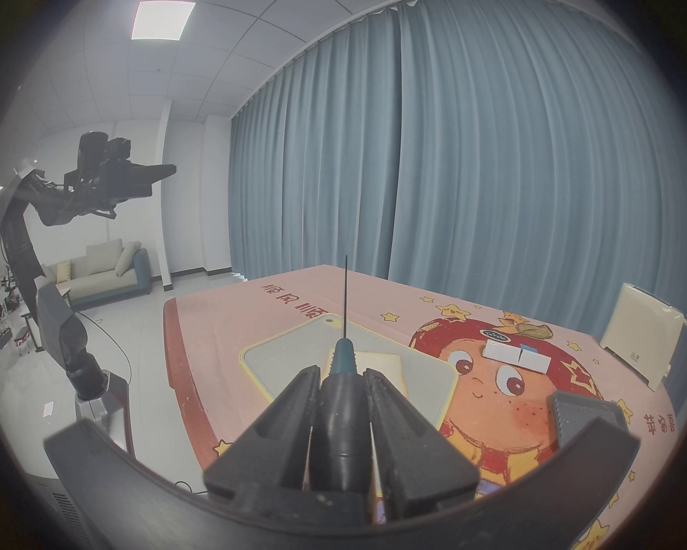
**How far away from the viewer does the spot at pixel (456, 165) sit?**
around 81.1 centimetres

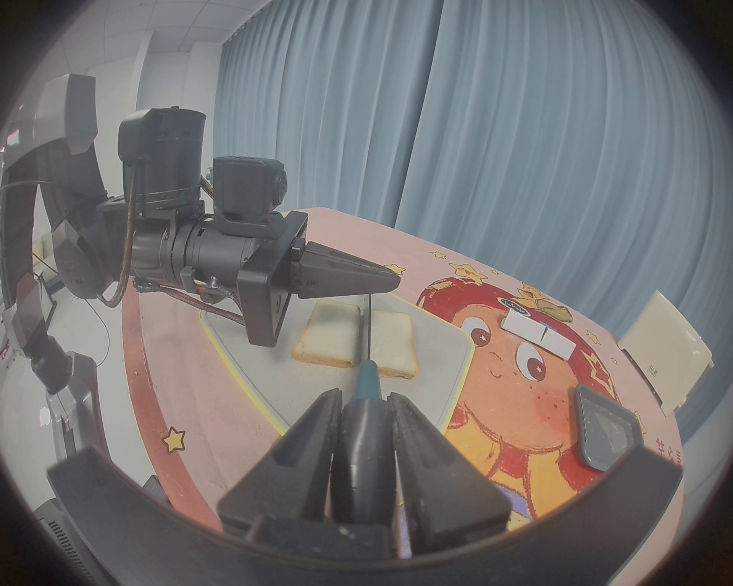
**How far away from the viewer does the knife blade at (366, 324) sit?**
around 19.0 centimetres

